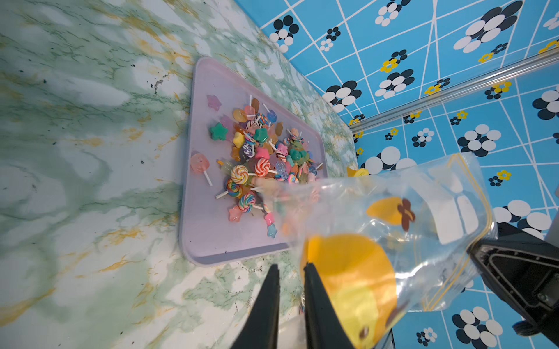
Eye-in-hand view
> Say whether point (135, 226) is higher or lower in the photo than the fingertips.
higher
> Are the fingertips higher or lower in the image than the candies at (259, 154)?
lower
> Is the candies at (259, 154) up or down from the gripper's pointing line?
down
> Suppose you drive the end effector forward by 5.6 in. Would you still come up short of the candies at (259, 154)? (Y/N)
Y
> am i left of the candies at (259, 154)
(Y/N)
N
